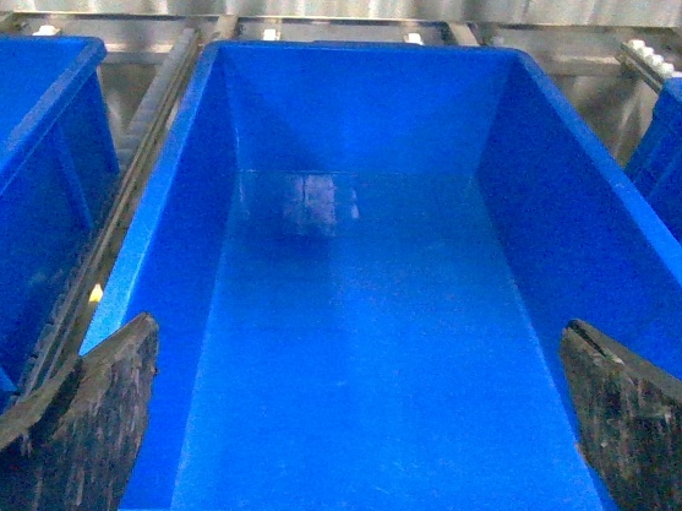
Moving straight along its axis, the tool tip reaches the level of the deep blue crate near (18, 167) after 26.7 centimetres.
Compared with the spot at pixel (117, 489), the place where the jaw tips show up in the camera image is higher.
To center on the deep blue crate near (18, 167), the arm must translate left.
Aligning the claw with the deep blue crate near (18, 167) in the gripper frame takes 23.0 centimetres left and 7.9 centimetres down.
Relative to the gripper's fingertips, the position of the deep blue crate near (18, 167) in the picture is higher.
